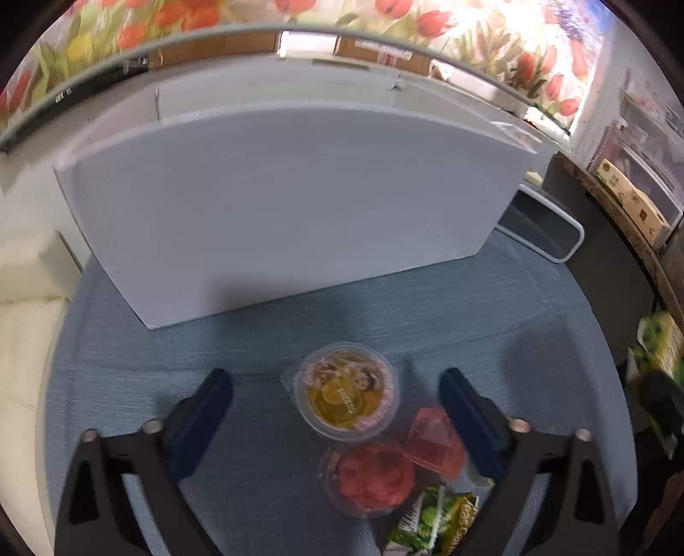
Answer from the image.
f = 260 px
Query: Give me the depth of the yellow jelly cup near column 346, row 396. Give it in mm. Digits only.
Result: 109
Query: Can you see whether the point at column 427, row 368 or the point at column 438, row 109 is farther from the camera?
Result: point at column 438, row 109
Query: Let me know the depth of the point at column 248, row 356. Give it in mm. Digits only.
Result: 141
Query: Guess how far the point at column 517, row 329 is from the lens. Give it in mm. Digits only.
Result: 183
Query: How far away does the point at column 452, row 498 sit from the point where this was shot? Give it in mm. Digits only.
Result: 83
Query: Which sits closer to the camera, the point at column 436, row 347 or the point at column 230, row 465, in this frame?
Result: point at column 230, row 465
